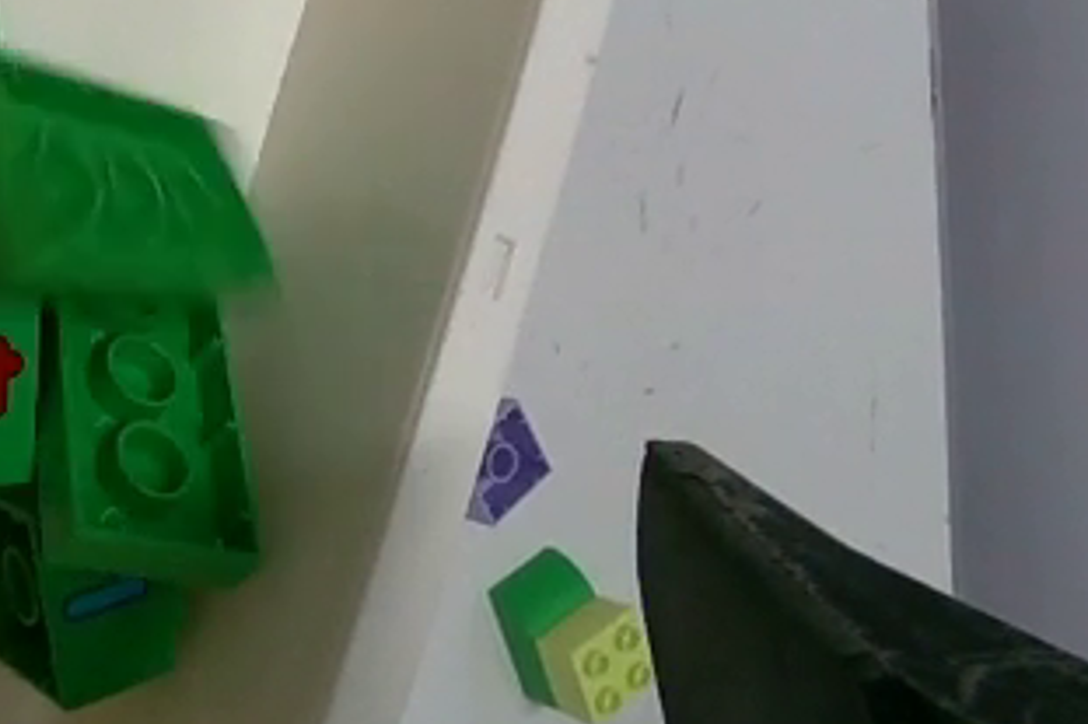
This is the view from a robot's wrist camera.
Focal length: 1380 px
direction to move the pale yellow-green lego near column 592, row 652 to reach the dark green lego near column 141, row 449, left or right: left
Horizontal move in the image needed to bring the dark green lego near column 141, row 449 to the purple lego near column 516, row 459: right.
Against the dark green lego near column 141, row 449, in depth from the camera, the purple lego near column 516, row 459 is farther.
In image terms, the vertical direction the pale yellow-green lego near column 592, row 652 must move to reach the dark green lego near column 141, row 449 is up.
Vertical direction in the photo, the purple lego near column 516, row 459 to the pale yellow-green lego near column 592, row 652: down.
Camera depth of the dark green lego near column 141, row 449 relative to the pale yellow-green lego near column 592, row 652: closer.
